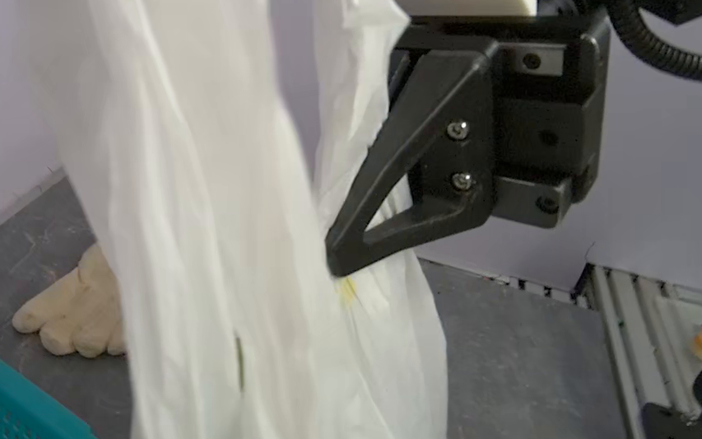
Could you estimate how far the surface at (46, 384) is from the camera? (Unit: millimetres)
458 mm
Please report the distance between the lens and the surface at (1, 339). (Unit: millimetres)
485 mm
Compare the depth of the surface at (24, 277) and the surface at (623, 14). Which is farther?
the surface at (24, 277)
